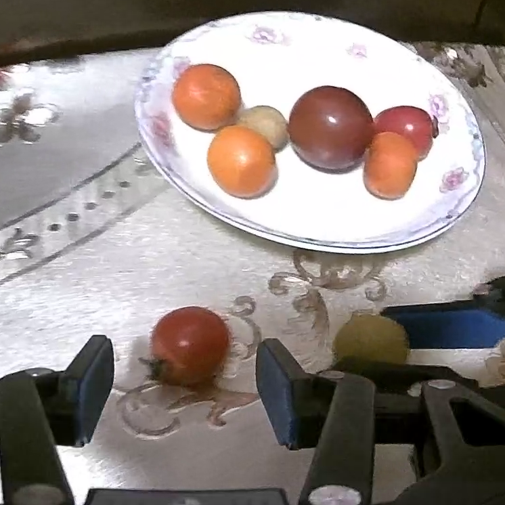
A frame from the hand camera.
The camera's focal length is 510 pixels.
(1) If this image were shown on a transparent display and viewed from its back, is the small round red tomato near column 189, row 344 to the left or right of the olive-brown fruit near column 370, row 338?
a: right b: left
Solution: a: right
(2) Suppose something hits the small round red tomato near column 189, row 344 on the side opposite the olive-brown fruit near column 370, row 338. Does the small round red tomato near column 189, row 344 move left or right in the image?
a: right b: left
Solution: a: right
